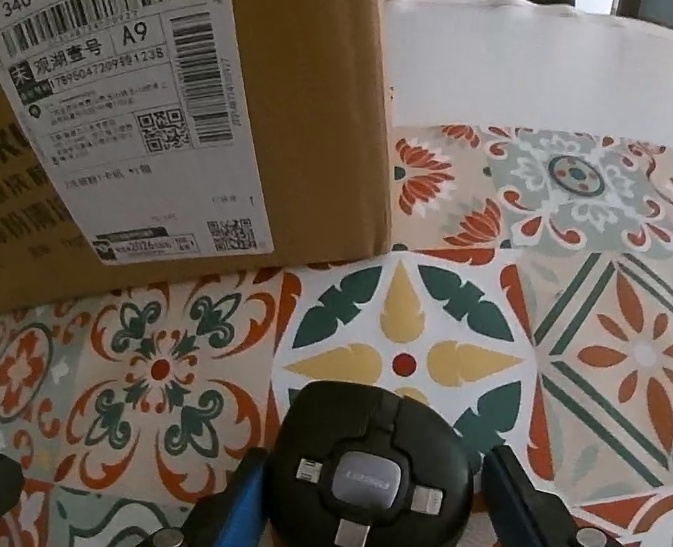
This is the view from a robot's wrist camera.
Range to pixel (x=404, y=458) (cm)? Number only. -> 9.5
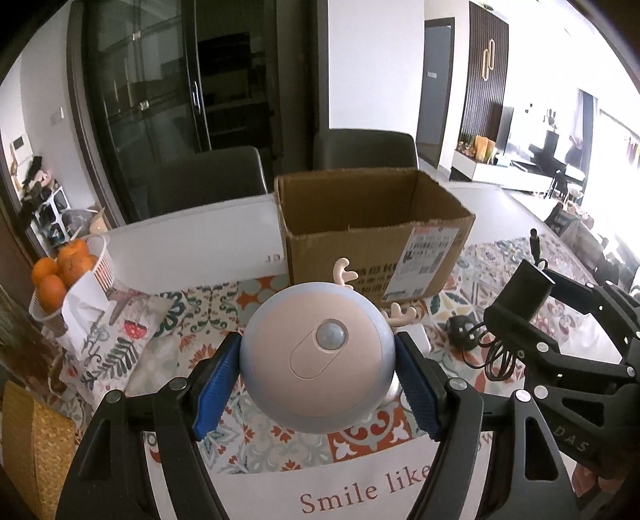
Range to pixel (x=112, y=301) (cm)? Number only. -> 27.1
